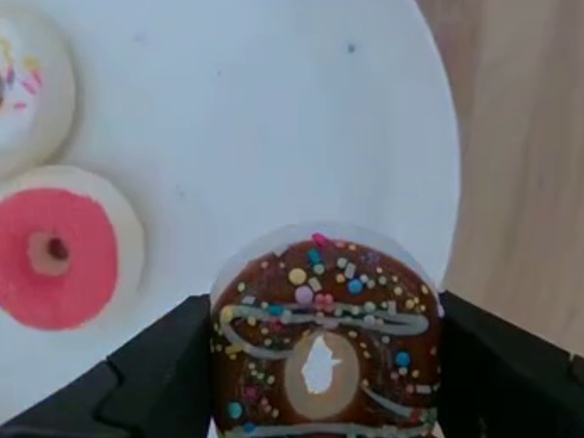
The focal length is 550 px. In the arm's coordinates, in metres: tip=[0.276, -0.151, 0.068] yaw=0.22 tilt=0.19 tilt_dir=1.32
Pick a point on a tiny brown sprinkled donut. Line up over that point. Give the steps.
Tiny brown sprinkled donut: at (328, 365)
Where the gripper would land: (313, 304)
Gap right in the image: about -0.002 m
Gap up in the image: about -0.003 m
Image right, in the arm's axes = (cos(yaw), sin(yaw)) = (cos(0.22), sin(0.22)) = (0.976, 0.218)
Image up, in the arm's axes = (-sin(yaw), cos(yaw)) = (-0.218, 0.976)
Move = gap right * image right + gap up * image up = -0.002 * (0.976, 0.218) + (-0.003) * (-0.218, 0.976) = (-0.001, -0.003) m
Target = tip + move = (0.276, -0.151) + (-0.001, -0.003) = (0.275, -0.154) m
Length of the move = sqrt((-0.001)^2 + (-0.003)^2) = 0.003 m
Already lined up (within 0.02 m)? 0.003 < 0.02, so yes
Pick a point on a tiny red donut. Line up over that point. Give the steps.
Tiny red donut: at (55, 253)
Where the gripper would land: (313, 304)
Gap right in the image: about -0.067 m
Gap up in the image: about -0.003 m
Image right, in the arm's axes = (cos(yaw), sin(yaw)) = (cos(0.22), sin(0.22)) = (0.976, 0.218)
Image up, in the arm's axes = (-sin(yaw), cos(yaw)) = (-0.218, 0.976)
Move = gap right * image right + gap up * image up = -0.067 * (0.976, 0.218) + (-0.003) * (-0.218, 0.976) = (-0.065, -0.018) m
Target = tip + move = (0.276, -0.151) + (-0.065, -0.018) = (0.211, -0.169) m
Length of the move = sqrt((-0.065)^2 + (-0.018)^2) = 0.067 m
Already lined up (within 0.02 m)? 0.067 >= 0.02, so no
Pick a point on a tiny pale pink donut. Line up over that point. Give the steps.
Tiny pale pink donut: at (39, 296)
Where the gripper would land: (313, 304)
Gap right in the image: about -0.071 m
Gap up in the image: about -0.015 m
Image right, in the arm's axes = (cos(yaw), sin(yaw)) = (cos(0.22), sin(0.22)) = (0.976, 0.218)
Image up, in the arm's axes = (-sin(yaw), cos(yaw)) = (-0.218, 0.976)
Move = gap right * image right + gap up * image up = -0.071 * (0.976, 0.218) + (-0.015) * (-0.218, 0.976) = (-0.066, -0.030) m
Target = tip + move = (0.276, -0.151) + (-0.066, -0.030) = (0.210, -0.181) m
Length of the move = sqrt((-0.066)^2 + (-0.030)^2) = 0.072 m
Already lined up (within 0.02 m)? 0.072 >= 0.02, so no
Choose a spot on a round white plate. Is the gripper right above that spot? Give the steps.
Round white plate: at (275, 51)
Where the gripper would land: (313, 304)
Gap right in the image: about -0.001 m
Gap up in the image: about 0.056 m
Image right, in the arm's axes = (cos(yaw), sin(yaw)) = (cos(0.22), sin(0.22)) = (0.976, 0.218)
Image up, in the arm's axes = (-sin(yaw), cos(yaw)) = (-0.218, 0.976)
Move = gap right * image right + gap up * image up = -0.001 * (0.976, 0.218) + 0.056 * (-0.218, 0.976) = (-0.013, 0.054) m
Target = tip + move = (0.276, -0.151) + (-0.013, 0.054) = (0.263, -0.097) m
Length of the move = sqrt((-0.013)^2 + 0.054^2) = 0.056 m
Lined up (within 0.02 m)? 0.056 >= 0.02, so no
